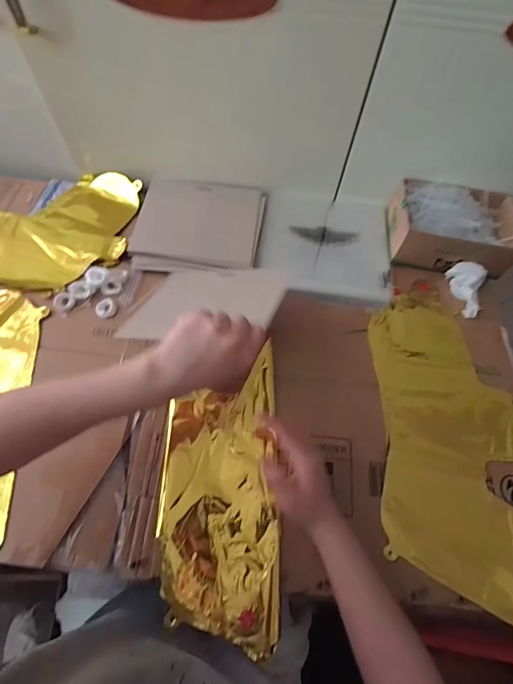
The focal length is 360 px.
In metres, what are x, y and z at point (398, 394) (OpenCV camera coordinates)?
(0.192, 0.071, 0.483)

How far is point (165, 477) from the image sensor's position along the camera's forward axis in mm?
430

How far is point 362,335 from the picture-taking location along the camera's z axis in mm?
523

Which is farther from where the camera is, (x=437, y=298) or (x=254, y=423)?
(x=437, y=298)

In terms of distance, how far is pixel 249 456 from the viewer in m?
0.442

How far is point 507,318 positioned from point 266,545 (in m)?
1.202

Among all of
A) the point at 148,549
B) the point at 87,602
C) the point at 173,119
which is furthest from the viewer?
the point at 173,119

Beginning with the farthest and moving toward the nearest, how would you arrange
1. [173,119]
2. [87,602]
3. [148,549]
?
[173,119] > [87,602] > [148,549]

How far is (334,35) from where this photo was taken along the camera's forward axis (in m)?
0.563

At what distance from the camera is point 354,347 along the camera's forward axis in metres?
0.512

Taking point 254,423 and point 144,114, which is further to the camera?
point 144,114

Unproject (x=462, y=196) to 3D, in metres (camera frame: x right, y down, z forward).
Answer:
(0.330, -0.232, 0.567)

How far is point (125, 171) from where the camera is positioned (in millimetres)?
605

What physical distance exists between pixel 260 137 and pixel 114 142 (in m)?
0.248

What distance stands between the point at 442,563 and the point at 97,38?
80.3 cm

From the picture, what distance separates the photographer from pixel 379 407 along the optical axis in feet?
1.563

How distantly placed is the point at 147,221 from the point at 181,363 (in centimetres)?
37.6

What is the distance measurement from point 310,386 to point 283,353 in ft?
0.192

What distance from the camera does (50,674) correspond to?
22.8 centimetres

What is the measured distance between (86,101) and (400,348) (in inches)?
23.17

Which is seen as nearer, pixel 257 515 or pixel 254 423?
pixel 257 515

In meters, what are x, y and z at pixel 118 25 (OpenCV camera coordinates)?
(-0.187, -0.428, 0.480)

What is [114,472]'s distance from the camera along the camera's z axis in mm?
429
